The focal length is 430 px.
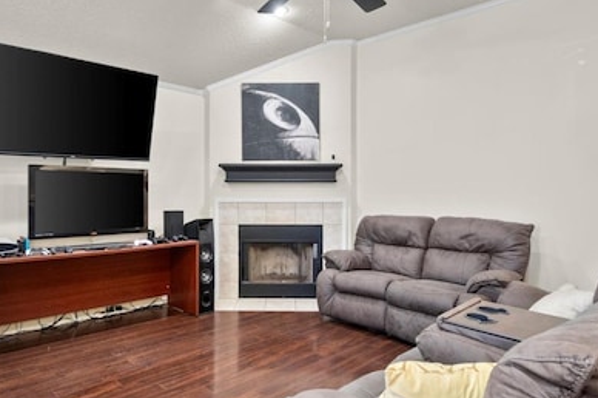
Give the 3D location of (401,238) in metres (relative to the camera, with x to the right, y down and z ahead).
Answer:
(0.99, 0.38, 4.17)

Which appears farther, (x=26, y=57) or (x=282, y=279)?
(x=282, y=279)

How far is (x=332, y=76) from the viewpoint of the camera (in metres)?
4.85

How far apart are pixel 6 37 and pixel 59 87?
0.62 metres

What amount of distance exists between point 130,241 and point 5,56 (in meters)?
1.96

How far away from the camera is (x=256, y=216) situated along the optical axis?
489 centimetres

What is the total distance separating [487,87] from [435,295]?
6.71 feet

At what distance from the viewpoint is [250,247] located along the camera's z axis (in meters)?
4.98

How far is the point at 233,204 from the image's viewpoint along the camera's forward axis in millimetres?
4917

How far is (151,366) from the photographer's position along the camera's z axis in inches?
118

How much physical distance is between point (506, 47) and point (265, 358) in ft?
11.1

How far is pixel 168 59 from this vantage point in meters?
4.30

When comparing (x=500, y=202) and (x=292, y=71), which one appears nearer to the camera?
(x=500, y=202)

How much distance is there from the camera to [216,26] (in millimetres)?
3976

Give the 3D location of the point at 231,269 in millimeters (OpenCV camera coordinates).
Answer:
(-778, 808, 4868)

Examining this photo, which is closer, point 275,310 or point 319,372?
point 319,372

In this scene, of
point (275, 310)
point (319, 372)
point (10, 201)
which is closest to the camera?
point (319, 372)

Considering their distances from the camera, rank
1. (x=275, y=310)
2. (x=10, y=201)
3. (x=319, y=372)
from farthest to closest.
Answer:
(x=275, y=310) → (x=10, y=201) → (x=319, y=372)

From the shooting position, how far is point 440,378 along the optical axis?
1.16 m

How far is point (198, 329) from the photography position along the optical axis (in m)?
3.83

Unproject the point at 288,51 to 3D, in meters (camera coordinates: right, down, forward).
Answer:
(-0.12, -1.64, 4.77)

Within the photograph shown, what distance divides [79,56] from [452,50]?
3.54 m

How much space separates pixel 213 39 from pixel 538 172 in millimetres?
3211
